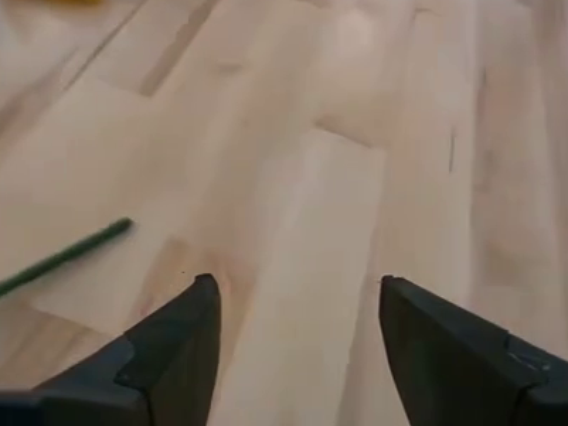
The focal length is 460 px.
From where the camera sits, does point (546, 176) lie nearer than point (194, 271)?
Nope
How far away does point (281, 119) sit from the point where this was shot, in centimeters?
25.3 cm
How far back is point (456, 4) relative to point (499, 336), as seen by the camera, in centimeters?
28.0 cm
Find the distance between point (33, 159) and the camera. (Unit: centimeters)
21.2 cm
